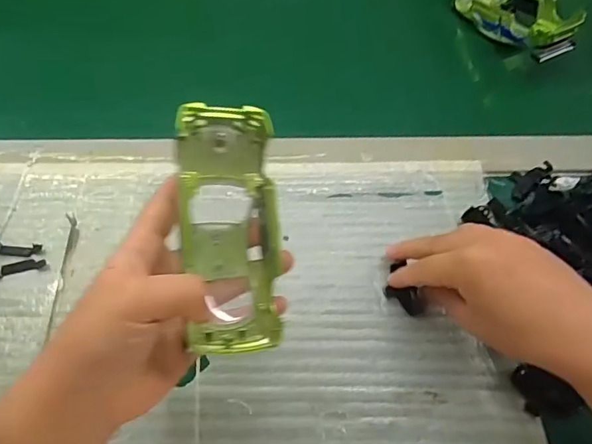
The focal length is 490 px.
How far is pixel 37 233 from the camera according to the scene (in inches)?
14.00

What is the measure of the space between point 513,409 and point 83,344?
28.2cm

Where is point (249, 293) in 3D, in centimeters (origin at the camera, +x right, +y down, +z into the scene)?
(-2.7, 4.1, 27.4)

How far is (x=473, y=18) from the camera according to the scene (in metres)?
0.536

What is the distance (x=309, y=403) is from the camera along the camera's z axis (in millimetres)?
323

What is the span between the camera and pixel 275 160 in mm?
424

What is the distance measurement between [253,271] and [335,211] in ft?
0.465

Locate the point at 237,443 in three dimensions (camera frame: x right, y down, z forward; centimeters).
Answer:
(-3.8, 14.3, 30.4)

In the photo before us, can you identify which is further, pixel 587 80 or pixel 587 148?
pixel 587 80

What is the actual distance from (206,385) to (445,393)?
16.2cm

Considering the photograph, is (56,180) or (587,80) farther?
(587,80)

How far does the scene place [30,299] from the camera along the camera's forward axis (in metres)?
0.330

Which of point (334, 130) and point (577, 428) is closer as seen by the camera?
point (577, 428)

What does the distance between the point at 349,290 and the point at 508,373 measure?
11.9 centimetres

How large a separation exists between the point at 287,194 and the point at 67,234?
180 mm

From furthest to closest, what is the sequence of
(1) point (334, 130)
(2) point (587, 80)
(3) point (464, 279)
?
(1) point (334, 130)
(2) point (587, 80)
(3) point (464, 279)

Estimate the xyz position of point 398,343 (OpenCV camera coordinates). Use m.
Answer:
(0.071, 0.087, 0.355)

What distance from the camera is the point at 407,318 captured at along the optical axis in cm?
36.6

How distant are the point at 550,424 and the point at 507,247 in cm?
12.9

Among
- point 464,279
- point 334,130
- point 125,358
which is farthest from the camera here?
point 334,130

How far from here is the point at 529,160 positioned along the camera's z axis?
1.518 feet

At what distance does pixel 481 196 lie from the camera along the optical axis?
42.2cm

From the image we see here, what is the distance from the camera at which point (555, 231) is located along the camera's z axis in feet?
1.327
